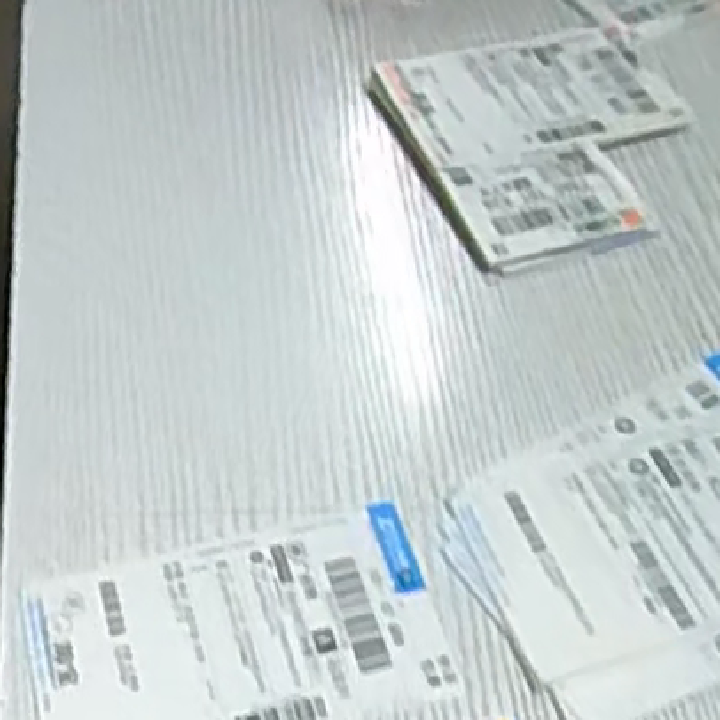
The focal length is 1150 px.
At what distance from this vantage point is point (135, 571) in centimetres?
37.9

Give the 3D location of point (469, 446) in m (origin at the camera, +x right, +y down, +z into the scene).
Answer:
(0.040, 0.032, 0.419)

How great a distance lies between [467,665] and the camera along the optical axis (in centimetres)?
36.5

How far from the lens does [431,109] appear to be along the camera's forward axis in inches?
20.96

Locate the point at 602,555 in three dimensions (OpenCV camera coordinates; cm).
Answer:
(8.4, 6.8, 39.4)

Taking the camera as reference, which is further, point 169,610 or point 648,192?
point 648,192

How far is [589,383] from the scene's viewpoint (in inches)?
17.27

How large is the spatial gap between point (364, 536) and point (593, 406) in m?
0.104

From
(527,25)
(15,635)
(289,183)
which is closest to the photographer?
(15,635)

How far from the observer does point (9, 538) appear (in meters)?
0.382

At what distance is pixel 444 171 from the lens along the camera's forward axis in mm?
505

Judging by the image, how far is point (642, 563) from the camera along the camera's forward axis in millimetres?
392

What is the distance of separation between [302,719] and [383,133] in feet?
0.938

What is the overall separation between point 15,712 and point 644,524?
220 millimetres

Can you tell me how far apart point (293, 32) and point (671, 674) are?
1.219 ft

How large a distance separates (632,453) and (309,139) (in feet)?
0.700

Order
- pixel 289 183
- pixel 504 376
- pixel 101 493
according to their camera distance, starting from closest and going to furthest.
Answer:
pixel 101 493
pixel 504 376
pixel 289 183

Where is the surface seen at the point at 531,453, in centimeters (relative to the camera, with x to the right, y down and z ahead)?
(6.3, 3.4, 41.9)

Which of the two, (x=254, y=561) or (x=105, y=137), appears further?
(x=105, y=137)

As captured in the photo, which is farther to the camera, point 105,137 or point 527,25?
point 527,25

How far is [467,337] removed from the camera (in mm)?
453

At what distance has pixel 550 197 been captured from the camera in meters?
0.501

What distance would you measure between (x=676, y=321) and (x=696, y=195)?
0.078 metres
